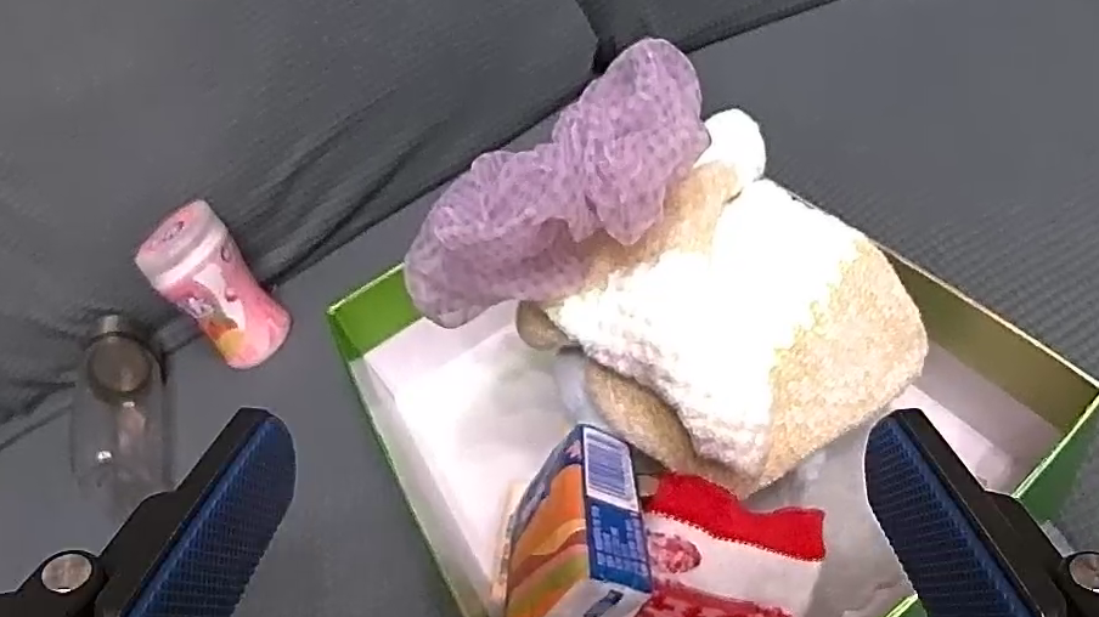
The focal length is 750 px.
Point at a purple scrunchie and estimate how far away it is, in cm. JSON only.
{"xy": [503, 232], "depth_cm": 21.4}
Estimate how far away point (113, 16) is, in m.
0.451
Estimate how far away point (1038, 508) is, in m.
0.195
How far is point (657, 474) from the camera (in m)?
0.232
